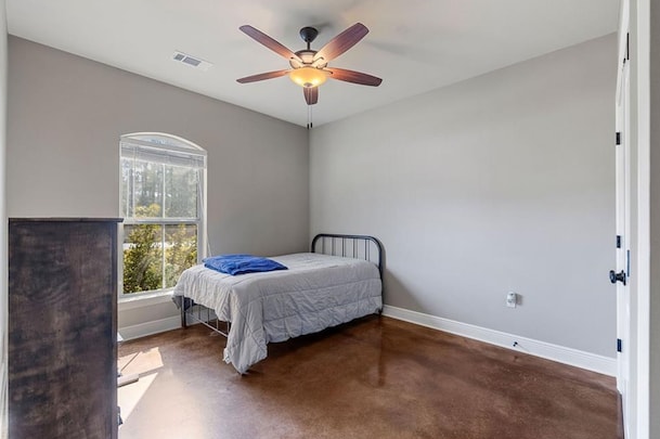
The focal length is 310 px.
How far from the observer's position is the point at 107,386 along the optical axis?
113 cm

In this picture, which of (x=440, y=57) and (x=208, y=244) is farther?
(x=208, y=244)

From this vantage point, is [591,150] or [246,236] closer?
[591,150]

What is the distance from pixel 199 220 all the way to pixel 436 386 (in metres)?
3.00

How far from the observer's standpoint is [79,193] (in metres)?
2.83

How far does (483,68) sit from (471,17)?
0.91 m

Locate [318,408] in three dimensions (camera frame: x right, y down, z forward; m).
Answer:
(-0.08, 1.22, 2.02)

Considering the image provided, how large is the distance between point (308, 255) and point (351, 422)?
102 inches

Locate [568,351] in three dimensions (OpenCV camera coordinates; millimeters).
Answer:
(2014, 1118, 2644)

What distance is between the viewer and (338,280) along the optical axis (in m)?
3.36

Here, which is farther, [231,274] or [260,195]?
[260,195]

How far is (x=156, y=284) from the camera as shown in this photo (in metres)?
3.42

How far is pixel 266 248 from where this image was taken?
14.3 feet

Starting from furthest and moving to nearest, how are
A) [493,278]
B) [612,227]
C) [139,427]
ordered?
[493,278] → [612,227] → [139,427]

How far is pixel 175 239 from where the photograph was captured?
355 centimetres

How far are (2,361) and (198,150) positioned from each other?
8.21 ft

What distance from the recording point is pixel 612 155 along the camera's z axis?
247cm

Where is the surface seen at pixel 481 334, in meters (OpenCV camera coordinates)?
(1.52, 1.15, 3.14)

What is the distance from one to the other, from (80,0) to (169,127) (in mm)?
1389

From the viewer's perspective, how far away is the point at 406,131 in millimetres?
3763

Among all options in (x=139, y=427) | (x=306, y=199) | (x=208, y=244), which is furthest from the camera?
(x=306, y=199)

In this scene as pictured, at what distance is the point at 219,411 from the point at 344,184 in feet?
10.3

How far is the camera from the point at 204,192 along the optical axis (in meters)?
3.73
